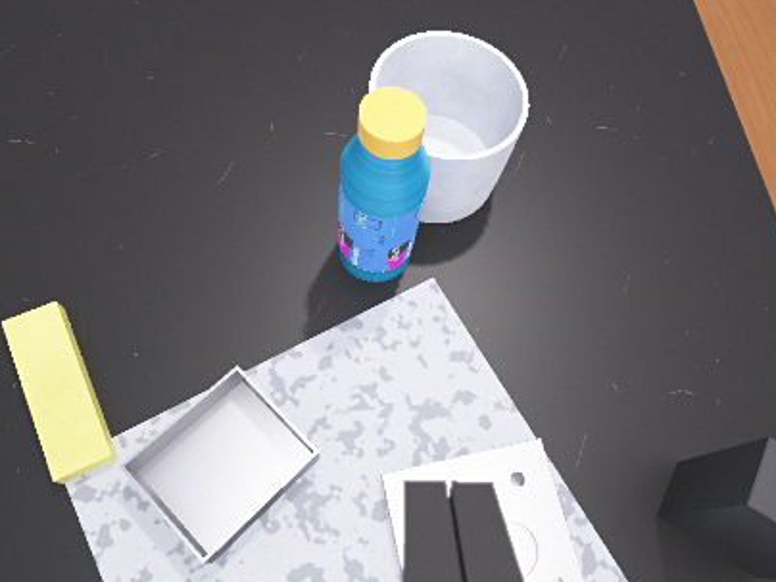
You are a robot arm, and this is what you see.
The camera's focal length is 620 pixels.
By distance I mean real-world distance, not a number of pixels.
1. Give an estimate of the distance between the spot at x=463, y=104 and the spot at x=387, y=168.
15.8 centimeters
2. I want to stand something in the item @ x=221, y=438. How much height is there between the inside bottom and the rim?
2.3 centimeters
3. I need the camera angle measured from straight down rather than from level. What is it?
24°
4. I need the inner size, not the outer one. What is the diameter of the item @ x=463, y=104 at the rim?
8.6 centimeters
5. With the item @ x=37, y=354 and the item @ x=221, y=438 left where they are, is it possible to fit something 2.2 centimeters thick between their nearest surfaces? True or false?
False
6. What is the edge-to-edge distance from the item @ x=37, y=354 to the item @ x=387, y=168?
15.5 centimeters
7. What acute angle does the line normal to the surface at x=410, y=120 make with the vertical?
0°
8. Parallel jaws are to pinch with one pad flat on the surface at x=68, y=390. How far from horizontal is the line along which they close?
90°
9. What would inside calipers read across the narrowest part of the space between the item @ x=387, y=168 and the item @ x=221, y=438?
9.0 centimeters
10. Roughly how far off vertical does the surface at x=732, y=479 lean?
0°
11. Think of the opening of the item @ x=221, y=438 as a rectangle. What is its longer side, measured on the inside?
7.0 centimeters
